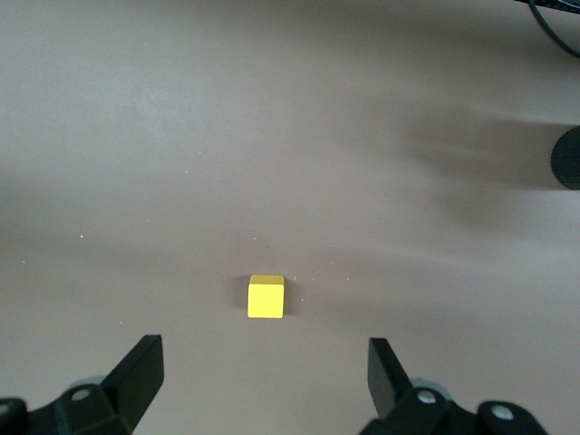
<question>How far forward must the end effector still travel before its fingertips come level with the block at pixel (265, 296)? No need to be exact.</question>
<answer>32 centimeters</answer>
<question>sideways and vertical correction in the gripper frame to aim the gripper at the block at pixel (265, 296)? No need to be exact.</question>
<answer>2 centimeters left and 9 centimeters down</answer>
